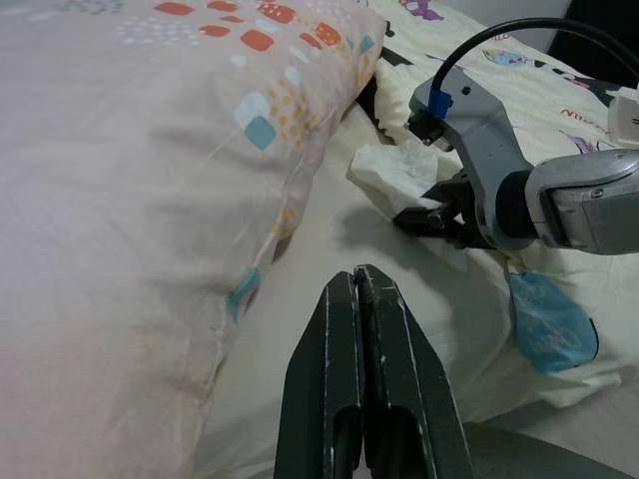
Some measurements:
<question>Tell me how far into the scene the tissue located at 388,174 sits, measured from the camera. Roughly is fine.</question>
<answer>Approximately 42 centimeters.</answer>
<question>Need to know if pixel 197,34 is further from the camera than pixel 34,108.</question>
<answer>Yep.</answer>
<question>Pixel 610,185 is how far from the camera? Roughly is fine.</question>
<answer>22 centimeters, roughly.</answer>
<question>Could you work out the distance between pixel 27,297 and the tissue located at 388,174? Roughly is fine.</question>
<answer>Approximately 33 centimeters.</answer>
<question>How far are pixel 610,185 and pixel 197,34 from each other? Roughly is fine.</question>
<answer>Around 30 centimeters.</answer>
